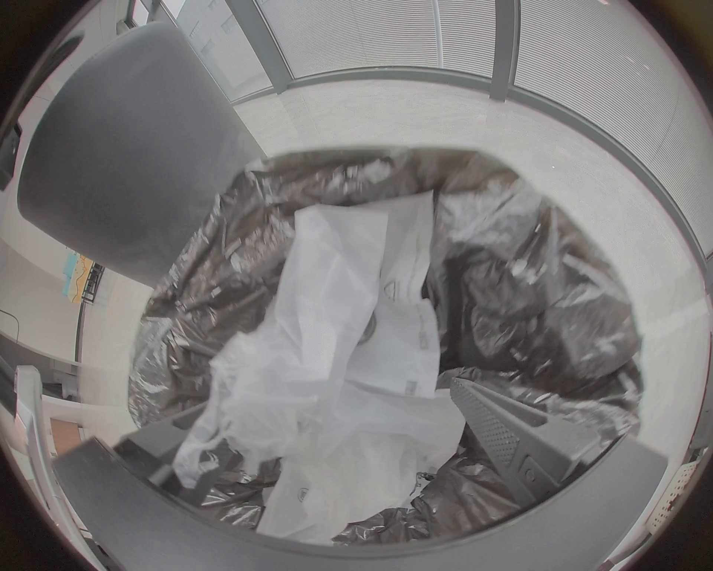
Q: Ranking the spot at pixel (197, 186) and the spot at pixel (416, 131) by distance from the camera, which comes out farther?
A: spot at pixel (416, 131)
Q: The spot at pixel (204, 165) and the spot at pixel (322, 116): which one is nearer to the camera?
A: spot at pixel (204, 165)
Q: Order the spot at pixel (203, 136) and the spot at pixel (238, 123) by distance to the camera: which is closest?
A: spot at pixel (203, 136)
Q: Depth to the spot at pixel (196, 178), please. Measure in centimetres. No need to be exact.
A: 15
